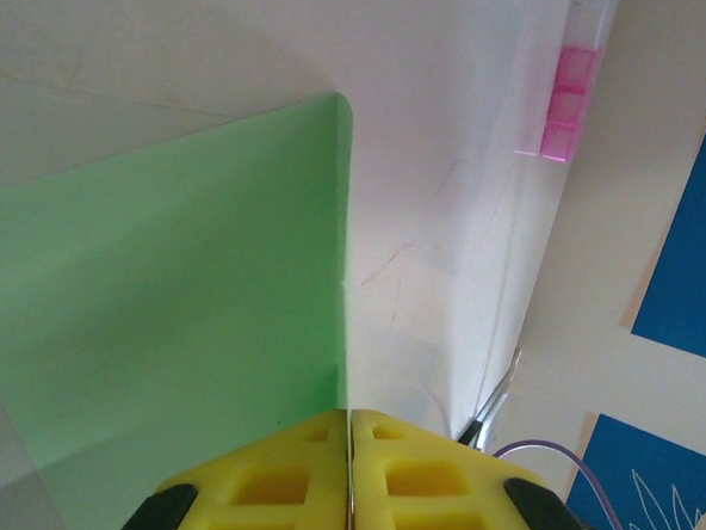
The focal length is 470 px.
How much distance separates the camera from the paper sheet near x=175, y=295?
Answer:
Roughly 4.0 inches.
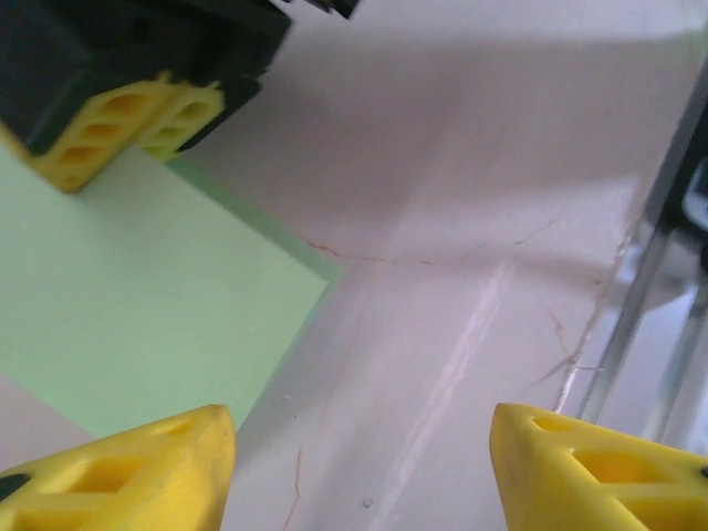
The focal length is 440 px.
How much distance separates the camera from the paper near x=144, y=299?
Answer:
Roughly 5.4 inches.
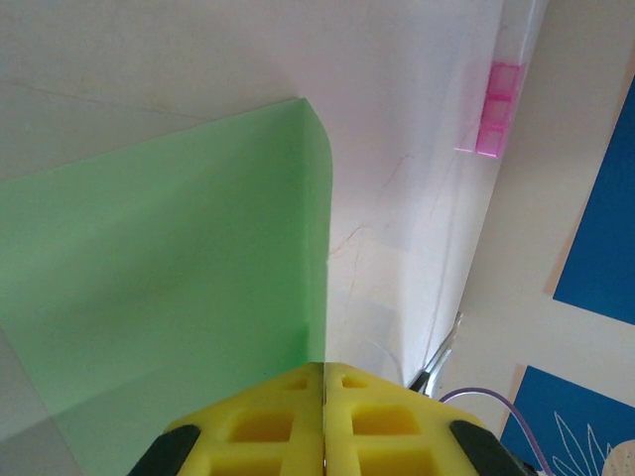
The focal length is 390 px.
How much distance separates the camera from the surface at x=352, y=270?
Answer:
Roughly 8.3 inches.
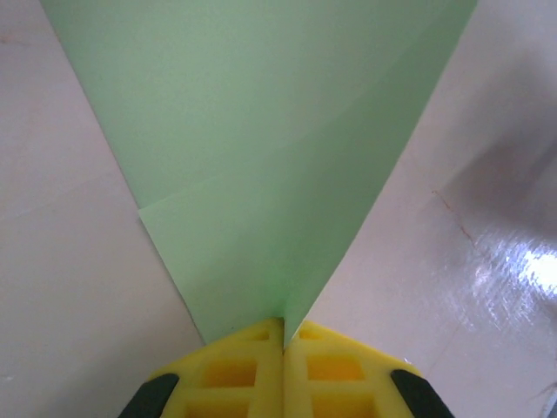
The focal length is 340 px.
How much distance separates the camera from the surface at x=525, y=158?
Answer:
Roughly 6.6 inches.
